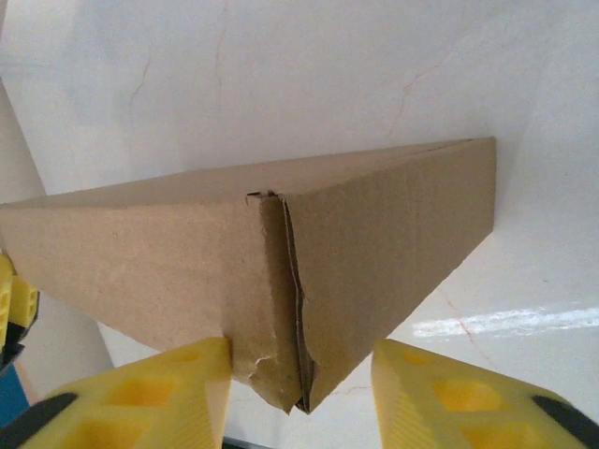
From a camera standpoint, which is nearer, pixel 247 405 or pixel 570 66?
pixel 570 66

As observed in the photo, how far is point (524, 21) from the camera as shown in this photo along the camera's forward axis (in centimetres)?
16.5

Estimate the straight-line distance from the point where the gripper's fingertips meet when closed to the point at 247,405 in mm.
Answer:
363

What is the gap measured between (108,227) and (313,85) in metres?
0.17

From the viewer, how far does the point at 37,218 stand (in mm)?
183

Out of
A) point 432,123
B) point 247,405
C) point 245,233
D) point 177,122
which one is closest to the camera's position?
point 245,233

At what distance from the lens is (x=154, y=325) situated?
123 millimetres

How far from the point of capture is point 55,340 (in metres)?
0.68

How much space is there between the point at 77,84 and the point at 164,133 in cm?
21.0

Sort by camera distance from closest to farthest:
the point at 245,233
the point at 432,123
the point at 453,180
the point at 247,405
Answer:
1. the point at 245,233
2. the point at 453,180
3. the point at 432,123
4. the point at 247,405

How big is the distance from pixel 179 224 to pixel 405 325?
19.6cm

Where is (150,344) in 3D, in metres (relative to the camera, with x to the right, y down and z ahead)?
(-0.052, 0.043, 0.130)

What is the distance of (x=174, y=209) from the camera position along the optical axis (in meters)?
0.10

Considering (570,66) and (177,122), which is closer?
(570,66)

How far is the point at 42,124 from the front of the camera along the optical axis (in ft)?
2.00

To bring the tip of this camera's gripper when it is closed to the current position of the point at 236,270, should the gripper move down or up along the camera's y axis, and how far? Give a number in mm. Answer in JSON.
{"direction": "up", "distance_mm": 23}

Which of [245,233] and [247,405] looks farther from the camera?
[247,405]

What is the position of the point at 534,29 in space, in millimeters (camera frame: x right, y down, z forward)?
(106, -88, 163)

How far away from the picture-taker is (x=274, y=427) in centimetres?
38.6

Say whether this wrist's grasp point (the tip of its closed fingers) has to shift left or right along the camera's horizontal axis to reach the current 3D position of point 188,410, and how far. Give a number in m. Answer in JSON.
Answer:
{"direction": "left", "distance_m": 0.020}

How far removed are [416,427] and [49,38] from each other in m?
0.64

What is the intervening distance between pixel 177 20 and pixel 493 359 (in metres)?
0.35

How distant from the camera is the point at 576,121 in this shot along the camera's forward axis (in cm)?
16.2

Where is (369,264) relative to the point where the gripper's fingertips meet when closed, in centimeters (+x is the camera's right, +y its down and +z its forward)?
(1.8, -2.3, 0.7)

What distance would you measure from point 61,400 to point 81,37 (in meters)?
0.51

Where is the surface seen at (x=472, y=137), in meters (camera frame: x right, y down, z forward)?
(0.091, -0.045, 0.191)

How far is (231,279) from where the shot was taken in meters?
0.09
